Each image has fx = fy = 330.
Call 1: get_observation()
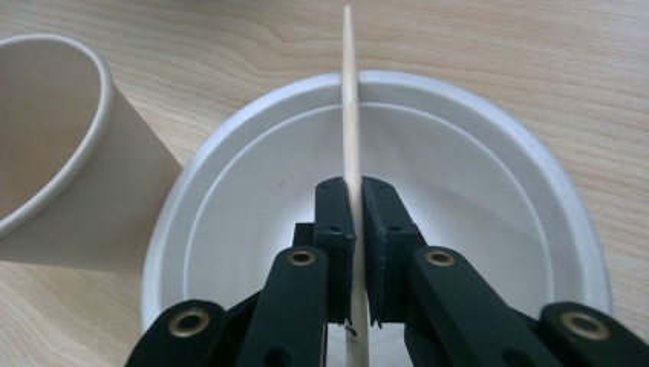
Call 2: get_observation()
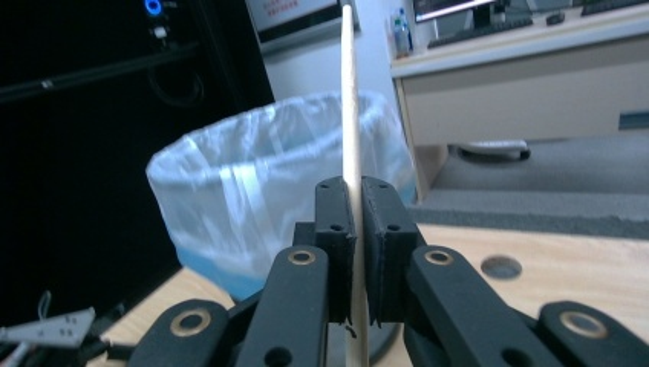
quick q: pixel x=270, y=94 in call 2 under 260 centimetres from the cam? yes
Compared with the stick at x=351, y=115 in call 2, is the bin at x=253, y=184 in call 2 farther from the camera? yes
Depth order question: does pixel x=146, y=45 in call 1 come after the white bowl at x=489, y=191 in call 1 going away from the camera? yes
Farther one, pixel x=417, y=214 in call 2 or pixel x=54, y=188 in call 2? pixel x=417, y=214 in call 2
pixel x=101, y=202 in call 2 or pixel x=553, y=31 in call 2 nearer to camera pixel x=553, y=31 in call 2
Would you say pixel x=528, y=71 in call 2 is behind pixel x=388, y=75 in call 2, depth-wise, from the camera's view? no
